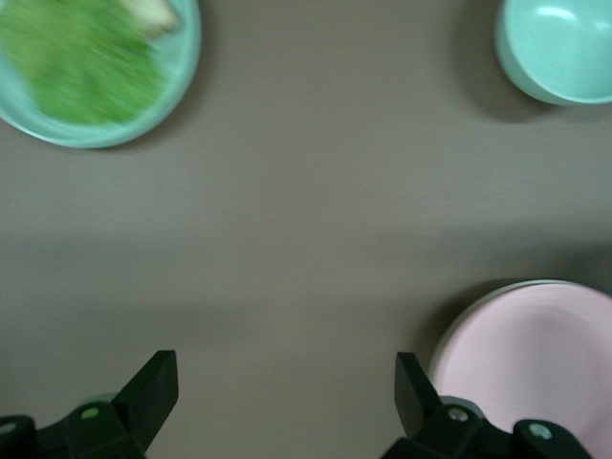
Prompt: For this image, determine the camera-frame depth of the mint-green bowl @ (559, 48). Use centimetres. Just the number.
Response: 32.9

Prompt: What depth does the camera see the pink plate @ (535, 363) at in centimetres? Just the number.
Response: 33.8

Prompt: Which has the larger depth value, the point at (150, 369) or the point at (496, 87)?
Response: point at (496, 87)

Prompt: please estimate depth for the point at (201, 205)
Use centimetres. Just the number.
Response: 34.1

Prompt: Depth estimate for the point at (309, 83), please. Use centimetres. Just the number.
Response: 33.6

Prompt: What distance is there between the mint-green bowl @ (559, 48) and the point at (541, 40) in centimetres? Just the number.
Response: 1.8

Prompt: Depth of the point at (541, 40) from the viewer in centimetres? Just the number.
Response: 32.7

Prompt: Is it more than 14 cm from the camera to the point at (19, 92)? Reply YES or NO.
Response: YES

